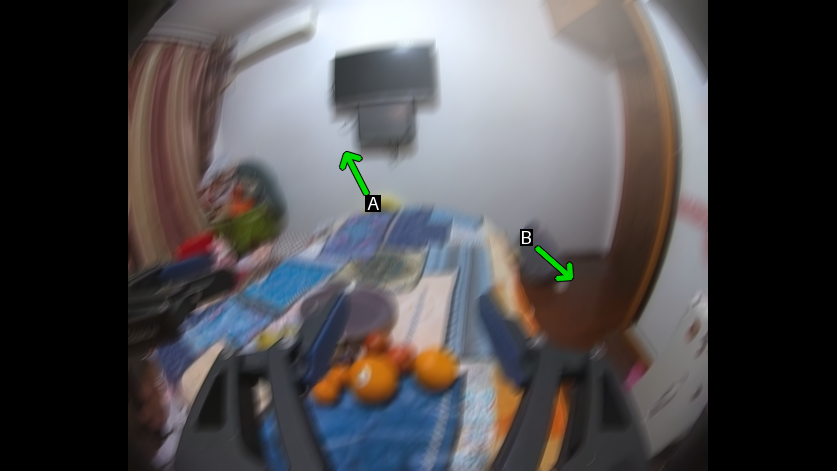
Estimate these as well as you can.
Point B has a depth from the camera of 4.7 feet.
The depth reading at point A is 5.0 feet.
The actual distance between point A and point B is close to 6.5 feet.
